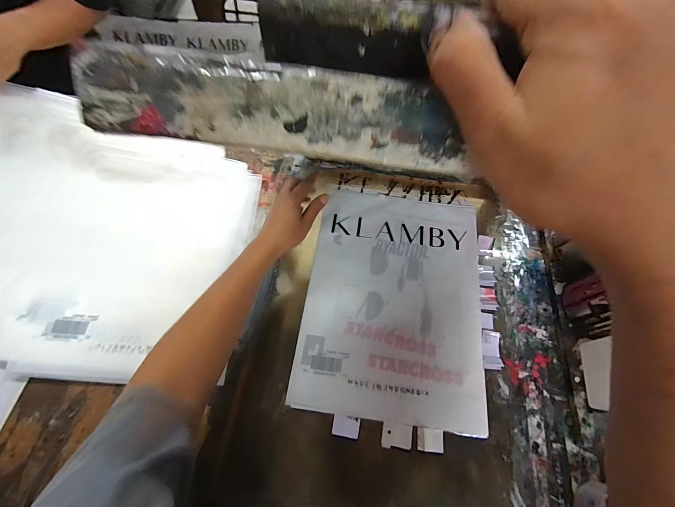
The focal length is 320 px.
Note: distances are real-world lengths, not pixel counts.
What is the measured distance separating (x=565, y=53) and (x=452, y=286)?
0.49m

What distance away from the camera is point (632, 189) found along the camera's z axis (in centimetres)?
10.9

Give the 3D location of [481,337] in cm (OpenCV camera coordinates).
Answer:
(24.0, 13.9, 52.6)

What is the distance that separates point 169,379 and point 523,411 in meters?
0.49

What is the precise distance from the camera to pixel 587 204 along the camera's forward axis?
116 mm

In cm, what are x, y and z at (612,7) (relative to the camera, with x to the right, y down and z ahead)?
(9.1, -8.1, 10.5)

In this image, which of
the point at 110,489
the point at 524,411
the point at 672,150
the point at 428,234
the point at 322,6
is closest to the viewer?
the point at 672,150

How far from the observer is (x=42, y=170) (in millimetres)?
597

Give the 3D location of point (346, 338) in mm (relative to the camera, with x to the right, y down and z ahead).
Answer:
(15, 138, 520)

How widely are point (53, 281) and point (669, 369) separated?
2.361 ft

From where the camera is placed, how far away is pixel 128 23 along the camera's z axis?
1413 millimetres

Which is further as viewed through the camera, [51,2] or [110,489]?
[51,2]

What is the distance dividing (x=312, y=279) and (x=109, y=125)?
1.383 ft

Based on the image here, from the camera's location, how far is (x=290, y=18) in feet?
0.48

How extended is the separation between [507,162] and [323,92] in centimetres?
8.6

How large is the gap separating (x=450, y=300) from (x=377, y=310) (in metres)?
0.13

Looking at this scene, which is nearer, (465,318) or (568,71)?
(568,71)

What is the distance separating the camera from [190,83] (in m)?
0.15

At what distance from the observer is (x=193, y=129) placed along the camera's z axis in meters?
0.16

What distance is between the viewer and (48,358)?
1.594ft

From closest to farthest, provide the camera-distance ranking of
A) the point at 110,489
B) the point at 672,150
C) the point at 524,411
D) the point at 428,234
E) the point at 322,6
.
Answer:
the point at 672,150 < the point at 322,6 < the point at 110,489 < the point at 524,411 < the point at 428,234

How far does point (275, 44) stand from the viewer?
0.16 metres

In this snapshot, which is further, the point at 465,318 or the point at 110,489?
the point at 465,318
